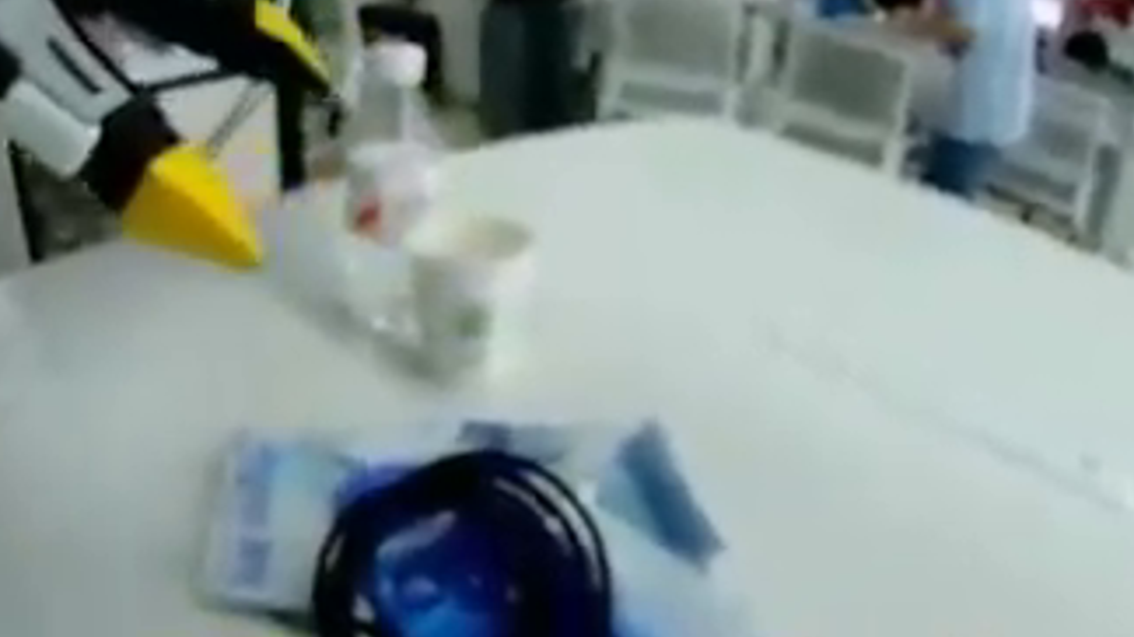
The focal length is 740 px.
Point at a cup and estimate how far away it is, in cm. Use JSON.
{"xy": [474, 288], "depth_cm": 39.3}
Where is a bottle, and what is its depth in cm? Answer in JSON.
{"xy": [390, 131], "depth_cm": 42.7}
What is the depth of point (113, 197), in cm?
20.1
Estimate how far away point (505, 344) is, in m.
0.431
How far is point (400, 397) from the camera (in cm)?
41.4
